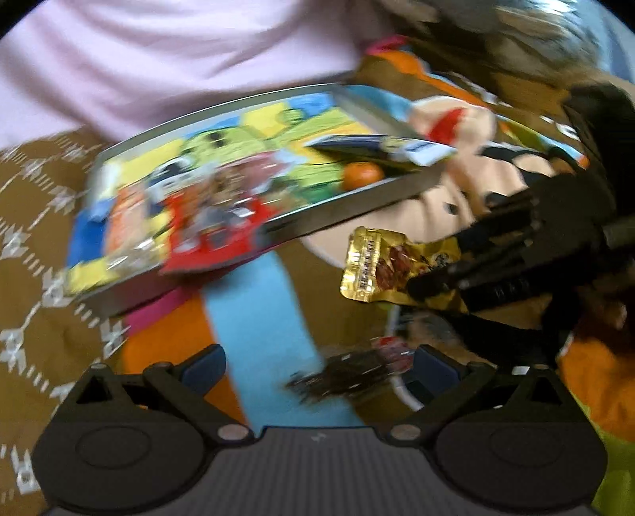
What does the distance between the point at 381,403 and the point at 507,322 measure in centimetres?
11.2

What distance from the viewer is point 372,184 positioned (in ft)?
0.75

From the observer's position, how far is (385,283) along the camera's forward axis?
0.21 m

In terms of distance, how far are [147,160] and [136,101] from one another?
10.5 cm

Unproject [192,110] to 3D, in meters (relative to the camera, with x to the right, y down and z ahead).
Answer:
(-0.190, -0.246, 0.358)

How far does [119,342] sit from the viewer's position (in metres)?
0.19

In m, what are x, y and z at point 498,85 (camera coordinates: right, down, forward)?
(0.338, -0.359, 0.392)

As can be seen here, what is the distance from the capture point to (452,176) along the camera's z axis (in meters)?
0.30

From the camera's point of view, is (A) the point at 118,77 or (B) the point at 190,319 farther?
(A) the point at 118,77

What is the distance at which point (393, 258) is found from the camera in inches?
8.46

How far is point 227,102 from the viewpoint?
376 mm

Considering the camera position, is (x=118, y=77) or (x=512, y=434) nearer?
(x=512, y=434)

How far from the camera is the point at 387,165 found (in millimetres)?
240

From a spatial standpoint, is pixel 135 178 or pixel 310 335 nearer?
pixel 310 335

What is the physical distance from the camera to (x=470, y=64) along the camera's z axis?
379 mm

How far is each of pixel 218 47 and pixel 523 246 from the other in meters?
0.47

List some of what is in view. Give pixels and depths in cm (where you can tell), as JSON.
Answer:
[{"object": "red packet", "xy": [214, 242], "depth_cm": 16.5}, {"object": "mandarin", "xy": [361, 175], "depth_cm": 23.9}, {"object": "clear wrapper", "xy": [349, 377]}, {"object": "grey tray", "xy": [349, 210], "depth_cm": 24.2}]

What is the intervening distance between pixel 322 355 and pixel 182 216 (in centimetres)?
15.9
